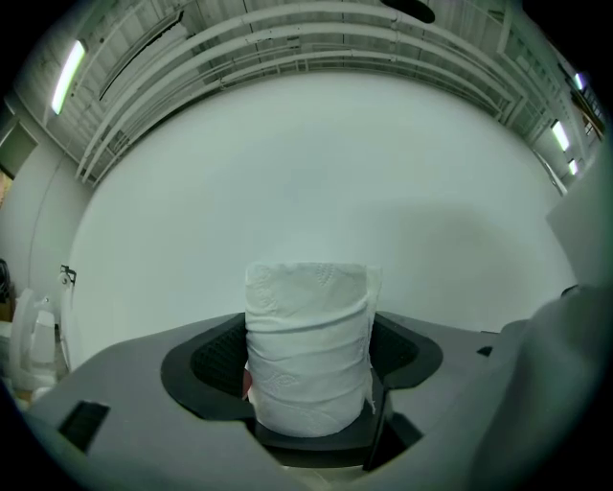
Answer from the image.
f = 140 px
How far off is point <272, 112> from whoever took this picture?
0.36 m.
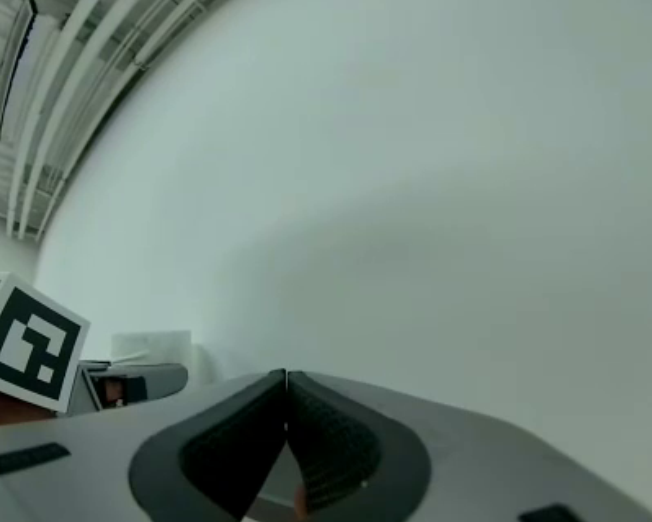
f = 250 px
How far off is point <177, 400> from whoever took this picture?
0.07 m.
